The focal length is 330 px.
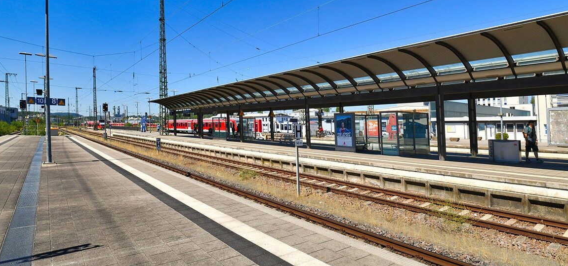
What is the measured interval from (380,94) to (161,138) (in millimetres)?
33630

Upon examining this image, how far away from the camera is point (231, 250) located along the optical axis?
598 centimetres

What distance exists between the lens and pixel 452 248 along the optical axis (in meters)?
6.03

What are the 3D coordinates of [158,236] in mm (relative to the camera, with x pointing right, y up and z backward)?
(-2580, -2120, -6742)

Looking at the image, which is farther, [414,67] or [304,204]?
[414,67]

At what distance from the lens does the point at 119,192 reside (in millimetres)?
11098

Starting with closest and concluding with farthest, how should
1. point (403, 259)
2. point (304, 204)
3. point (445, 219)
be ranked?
point (403, 259) < point (445, 219) < point (304, 204)

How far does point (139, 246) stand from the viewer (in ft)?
20.3

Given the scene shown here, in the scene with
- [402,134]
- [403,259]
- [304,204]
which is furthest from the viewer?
[402,134]

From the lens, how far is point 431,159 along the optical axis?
17892 millimetres

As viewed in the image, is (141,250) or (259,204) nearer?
(141,250)

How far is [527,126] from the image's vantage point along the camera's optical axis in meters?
15.0

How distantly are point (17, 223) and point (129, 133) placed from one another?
66578 mm

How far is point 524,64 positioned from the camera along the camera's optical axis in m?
13.2

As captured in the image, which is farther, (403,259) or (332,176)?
(332,176)

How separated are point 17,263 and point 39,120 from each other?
5666 centimetres

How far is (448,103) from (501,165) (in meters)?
40.7

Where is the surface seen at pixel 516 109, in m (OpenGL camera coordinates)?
(41.04, 4.19, -57.37)

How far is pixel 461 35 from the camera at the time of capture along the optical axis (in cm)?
1224

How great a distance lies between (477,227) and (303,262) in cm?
500

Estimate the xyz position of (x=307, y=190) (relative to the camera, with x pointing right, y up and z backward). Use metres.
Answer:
(0.90, -2.20, -12.45)

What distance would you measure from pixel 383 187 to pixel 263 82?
1527 centimetres

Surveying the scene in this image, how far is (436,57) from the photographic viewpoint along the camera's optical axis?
1496 centimetres
